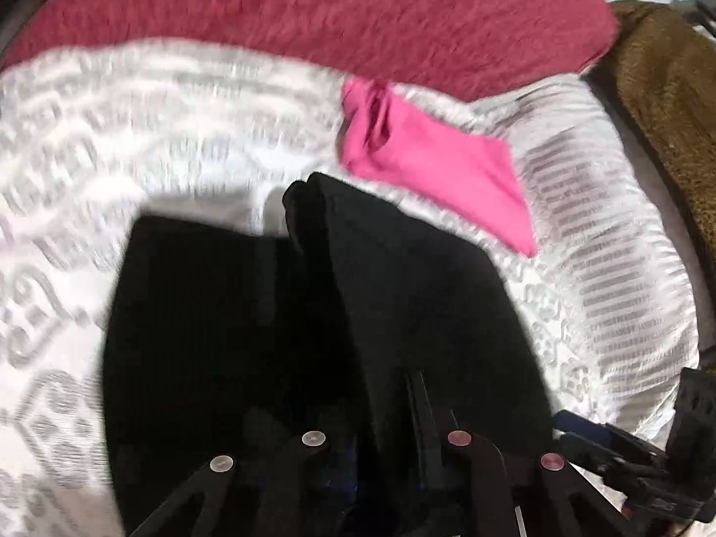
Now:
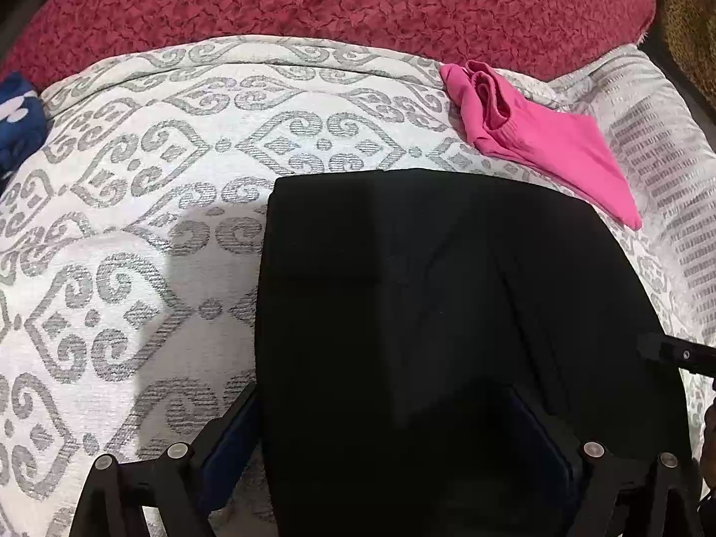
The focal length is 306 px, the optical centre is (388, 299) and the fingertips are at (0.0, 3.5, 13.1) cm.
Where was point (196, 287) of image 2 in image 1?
[75, 298]
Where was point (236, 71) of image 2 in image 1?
[144, 83]
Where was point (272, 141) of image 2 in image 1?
[151, 162]
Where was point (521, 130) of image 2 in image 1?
[400, 153]
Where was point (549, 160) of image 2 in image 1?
[430, 184]
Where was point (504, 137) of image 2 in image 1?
[380, 160]
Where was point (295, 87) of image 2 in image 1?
[189, 104]
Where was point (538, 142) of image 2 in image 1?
[422, 165]
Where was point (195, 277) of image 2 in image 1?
[75, 290]
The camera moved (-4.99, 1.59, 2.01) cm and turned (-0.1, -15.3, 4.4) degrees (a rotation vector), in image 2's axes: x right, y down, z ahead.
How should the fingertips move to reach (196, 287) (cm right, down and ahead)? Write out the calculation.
In image 1: (75, 298)
Lens distortion: too large to triangulate
Estimated depth ≈ 11.7 cm
Right of the camera ≈ -8.6 cm
Down from the camera ≈ -0.6 cm
From the fingertips = (right, down, depth) − fingertips = (-8.6, -0.6, 11.7) − (0.0, 3.5, 13.1) = (-8.6, -4.1, -1.4) cm
Would closing now pinch that exact spot? no
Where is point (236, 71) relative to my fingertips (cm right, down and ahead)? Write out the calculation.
In image 1: (144, 83)
Lens distortion: too large to triangulate
Estimated depth ≈ 16.5 cm
Right of the camera ≈ -11.9 cm
Down from the camera ≈ -17.9 cm
From the fingertips = (right, down, depth) − fingertips = (-11.9, -17.9, 16.5) − (0.0, 3.5, 13.1) = (-11.9, -21.4, 3.4) cm
Would closing now pinch that exact spot? no
